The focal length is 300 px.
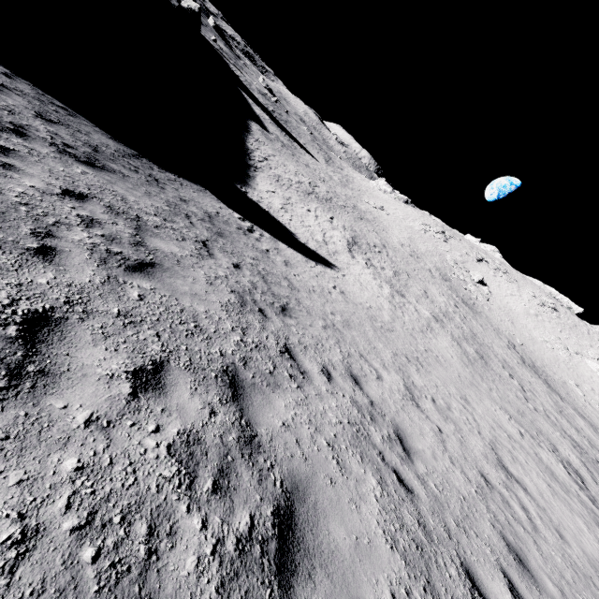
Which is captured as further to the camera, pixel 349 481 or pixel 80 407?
pixel 349 481

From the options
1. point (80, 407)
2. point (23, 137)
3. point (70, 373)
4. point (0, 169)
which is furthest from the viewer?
point (23, 137)

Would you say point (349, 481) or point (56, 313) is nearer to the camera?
point (56, 313)

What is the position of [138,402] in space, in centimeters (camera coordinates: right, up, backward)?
(-146, -94, -271)

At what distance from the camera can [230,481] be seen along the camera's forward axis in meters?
2.70

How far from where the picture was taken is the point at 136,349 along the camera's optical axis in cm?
324

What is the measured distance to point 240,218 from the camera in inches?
611

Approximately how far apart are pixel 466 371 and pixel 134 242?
17794 mm

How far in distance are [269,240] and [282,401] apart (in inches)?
481

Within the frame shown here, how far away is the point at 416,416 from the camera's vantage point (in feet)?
25.7

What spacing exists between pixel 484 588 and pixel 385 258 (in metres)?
28.3

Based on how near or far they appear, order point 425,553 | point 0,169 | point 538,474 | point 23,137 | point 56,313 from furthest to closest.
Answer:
point 538,474
point 23,137
point 0,169
point 425,553
point 56,313

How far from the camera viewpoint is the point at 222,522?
2346 millimetres

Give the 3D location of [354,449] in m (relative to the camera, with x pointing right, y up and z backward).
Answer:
(0.84, -2.30, -4.58)

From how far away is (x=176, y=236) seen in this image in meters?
7.24

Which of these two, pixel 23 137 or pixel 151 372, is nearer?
pixel 151 372

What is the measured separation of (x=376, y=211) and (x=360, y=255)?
106 ft

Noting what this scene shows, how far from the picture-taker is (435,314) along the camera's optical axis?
79.9ft

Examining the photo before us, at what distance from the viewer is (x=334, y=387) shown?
612 centimetres

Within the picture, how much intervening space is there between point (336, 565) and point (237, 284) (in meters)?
5.75

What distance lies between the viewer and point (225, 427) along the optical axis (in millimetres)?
3201

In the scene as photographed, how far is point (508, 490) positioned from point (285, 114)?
81.0m

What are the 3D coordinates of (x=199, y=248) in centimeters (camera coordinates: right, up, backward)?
(-257, 132, -772)
